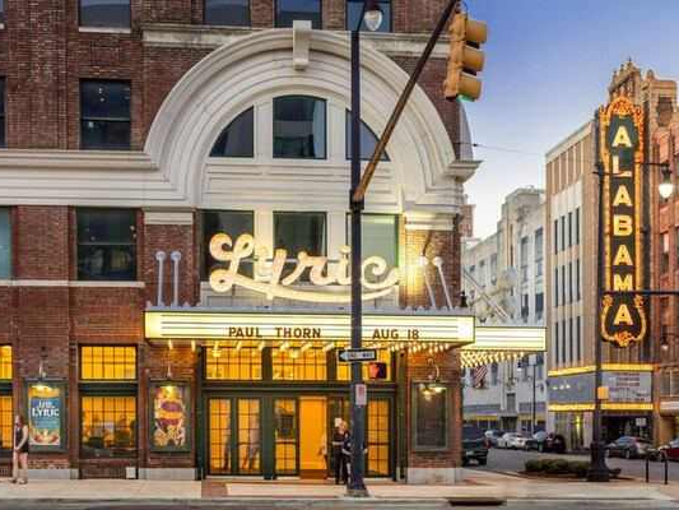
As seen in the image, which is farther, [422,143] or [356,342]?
[422,143]

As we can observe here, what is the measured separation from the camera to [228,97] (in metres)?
32.9

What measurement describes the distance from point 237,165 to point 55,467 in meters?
9.21

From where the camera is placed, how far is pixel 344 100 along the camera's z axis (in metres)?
33.6

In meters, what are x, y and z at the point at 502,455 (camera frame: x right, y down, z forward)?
(9.24, 11.37, 69.37)

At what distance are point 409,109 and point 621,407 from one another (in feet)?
146

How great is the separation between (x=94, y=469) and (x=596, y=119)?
4696cm

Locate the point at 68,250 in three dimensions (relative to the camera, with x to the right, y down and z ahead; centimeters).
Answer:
(-708, -12, 3204)

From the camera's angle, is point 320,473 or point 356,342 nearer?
point 356,342

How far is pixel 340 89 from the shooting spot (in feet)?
110

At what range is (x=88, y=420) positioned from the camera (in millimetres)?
32240

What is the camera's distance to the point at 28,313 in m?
31.8

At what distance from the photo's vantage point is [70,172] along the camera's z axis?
32.2 metres

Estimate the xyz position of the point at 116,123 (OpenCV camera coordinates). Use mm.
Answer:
(-5976, -3535, 32891)

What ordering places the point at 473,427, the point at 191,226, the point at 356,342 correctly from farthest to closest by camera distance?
the point at 473,427, the point at 191,226, the point at 356,342

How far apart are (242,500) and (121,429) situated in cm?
670

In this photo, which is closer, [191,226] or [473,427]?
[191,226]

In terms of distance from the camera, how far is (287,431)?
33.1 meters

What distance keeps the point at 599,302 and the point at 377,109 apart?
1041cm

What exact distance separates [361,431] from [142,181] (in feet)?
31.6

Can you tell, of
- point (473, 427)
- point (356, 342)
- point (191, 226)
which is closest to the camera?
point (356, 342)

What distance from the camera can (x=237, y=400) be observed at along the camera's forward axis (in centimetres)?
3290

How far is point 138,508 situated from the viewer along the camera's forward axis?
2502cm
